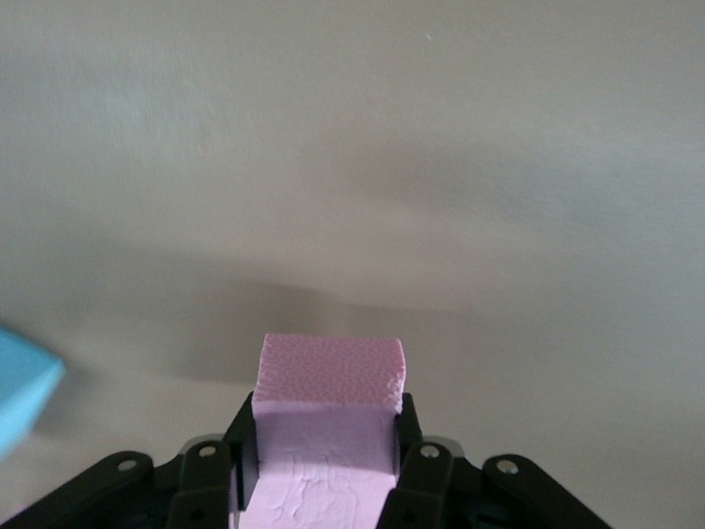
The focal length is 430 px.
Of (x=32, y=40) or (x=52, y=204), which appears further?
(x=52, y=204)

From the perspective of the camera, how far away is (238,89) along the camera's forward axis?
0.22 meters

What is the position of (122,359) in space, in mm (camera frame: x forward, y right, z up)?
(257, -141, -55)

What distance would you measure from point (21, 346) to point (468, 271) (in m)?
0.27

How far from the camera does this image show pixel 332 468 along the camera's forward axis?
151 millimetres

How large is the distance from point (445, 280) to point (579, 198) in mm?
87

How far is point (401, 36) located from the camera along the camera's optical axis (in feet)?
0.70

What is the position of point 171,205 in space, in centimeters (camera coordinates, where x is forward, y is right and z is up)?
(23.2, -10.1, 3.5)

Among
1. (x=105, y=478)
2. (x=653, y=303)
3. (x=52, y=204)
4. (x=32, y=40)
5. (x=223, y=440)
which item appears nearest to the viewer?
(x=105, y=478)

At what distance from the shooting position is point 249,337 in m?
0.25

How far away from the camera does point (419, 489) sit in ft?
0.31

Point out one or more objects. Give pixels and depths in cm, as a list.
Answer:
- blue block [22,400]: 22.5 cm

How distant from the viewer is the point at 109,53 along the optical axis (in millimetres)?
211

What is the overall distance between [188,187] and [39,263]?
99 millimetres

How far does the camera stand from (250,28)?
0.688ft

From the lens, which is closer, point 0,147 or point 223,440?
point 223,440

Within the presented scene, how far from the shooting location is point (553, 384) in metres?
0.27

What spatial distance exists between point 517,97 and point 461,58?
0.04m
